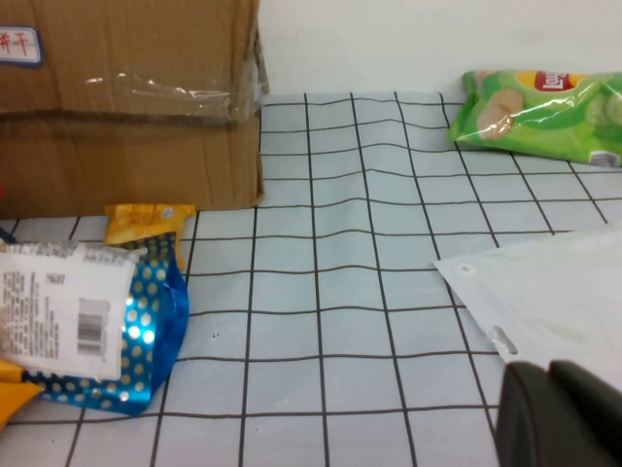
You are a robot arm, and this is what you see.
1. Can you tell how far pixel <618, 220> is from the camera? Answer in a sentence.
It's about 51.3 centimeters away.
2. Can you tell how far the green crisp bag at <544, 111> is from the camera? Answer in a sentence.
It's about 54.5 centimeters away.
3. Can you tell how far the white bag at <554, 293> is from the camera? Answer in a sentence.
It's about 44.4 centimeters away.
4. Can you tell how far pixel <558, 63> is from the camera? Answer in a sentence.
It's about 62.2 centimeters away.
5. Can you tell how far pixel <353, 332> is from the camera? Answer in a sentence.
It's about 40.9 centimeters away.
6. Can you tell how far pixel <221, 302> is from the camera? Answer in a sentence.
It's about 42.4 centimeters away.
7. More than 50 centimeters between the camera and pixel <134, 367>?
nope
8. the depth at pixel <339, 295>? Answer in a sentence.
Its depth is about 43.4 centimeters.
